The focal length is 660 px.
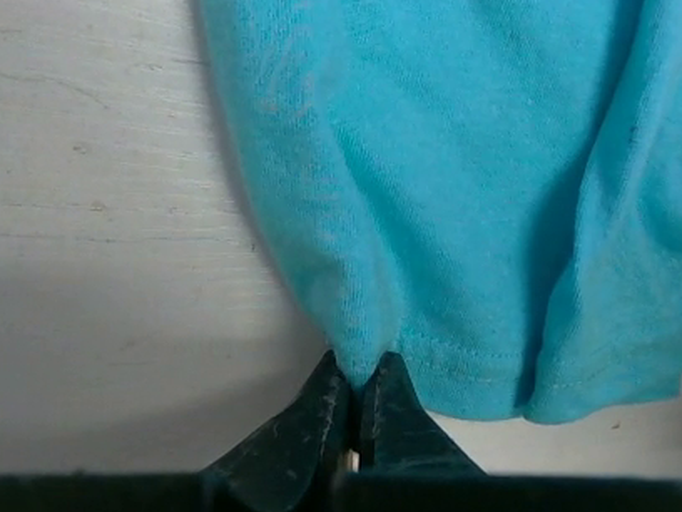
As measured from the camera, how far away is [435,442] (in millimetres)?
89

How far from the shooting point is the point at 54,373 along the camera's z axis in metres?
0.132

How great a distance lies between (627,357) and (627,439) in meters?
0.041

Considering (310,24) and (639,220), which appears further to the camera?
(639,220)

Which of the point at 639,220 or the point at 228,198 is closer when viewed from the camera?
the point at 228,198

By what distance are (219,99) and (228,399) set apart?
0.209ft

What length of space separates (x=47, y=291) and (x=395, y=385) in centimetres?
6.7

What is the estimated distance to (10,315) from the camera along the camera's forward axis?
0.125 m

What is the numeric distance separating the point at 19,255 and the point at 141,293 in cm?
2.2

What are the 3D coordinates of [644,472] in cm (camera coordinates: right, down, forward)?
(9.7, 6.9, 19.9)

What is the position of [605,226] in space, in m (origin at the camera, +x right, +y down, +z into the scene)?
(0.062, -0.007, 0.149)

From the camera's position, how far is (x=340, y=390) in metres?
0.114

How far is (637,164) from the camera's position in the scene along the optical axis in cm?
14.5

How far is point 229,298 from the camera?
0.450 feet

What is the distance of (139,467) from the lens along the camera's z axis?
0.473 feet

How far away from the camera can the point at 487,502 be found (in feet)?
0.107

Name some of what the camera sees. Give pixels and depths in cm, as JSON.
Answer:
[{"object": "teal t-shirt", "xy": [535, 134], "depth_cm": 14.3}]
